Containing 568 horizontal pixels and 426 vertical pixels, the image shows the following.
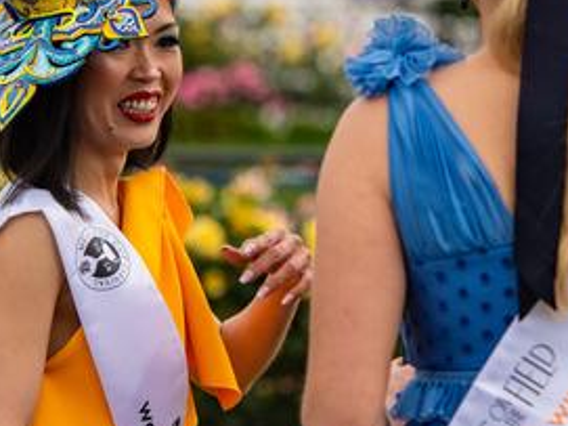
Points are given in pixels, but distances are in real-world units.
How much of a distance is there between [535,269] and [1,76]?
965 mm

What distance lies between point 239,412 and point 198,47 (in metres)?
11.9

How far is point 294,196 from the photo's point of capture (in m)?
10.9

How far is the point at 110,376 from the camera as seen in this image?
539cm

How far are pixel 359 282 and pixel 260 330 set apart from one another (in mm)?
1160

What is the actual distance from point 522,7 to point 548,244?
268 mm

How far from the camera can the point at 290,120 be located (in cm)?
2219

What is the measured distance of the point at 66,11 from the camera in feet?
17.6

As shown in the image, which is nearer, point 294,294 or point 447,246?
point 447,246

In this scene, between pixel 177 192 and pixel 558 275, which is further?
pixel 177 192

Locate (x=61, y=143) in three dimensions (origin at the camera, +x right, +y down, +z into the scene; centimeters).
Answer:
(-28, -9, 545)

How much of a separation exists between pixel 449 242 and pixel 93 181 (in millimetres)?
930

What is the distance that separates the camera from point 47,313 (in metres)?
5.30

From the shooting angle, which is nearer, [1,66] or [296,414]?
[1,66]

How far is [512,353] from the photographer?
4.83 metres

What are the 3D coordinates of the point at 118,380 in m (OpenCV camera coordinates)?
(-0.21, 0.21, 5.41)

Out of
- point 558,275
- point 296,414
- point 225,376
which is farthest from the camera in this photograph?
point 296,414

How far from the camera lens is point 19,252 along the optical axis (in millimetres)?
5315

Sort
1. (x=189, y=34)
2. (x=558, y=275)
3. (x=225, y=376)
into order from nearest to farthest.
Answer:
(x=558, y=275) → (x=225, y=376) → (x=189, y=34)

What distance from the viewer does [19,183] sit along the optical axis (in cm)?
544

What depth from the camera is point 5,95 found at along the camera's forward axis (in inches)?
210

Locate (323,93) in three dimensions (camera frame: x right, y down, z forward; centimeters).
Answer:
(21, -64, 2292)

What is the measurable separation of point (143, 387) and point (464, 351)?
697 millimetres
